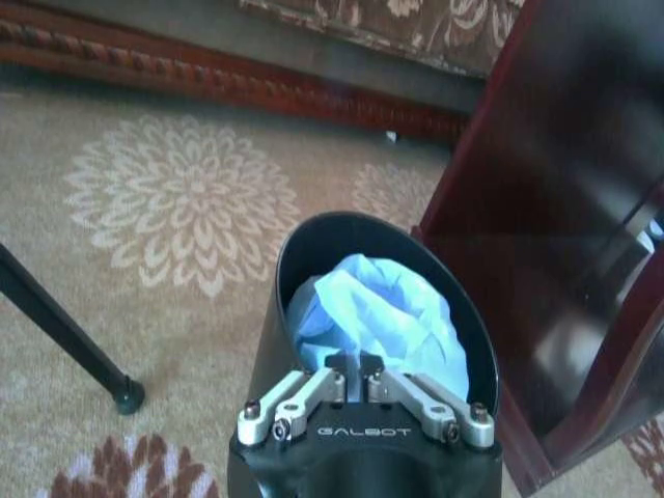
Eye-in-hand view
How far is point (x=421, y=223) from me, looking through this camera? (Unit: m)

0.792

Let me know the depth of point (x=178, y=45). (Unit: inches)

27.8

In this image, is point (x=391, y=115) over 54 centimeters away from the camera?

Yes

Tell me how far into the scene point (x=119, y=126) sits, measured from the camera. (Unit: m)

0.741

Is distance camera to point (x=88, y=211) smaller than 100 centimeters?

Yes

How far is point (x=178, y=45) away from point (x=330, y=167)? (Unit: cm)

42.9

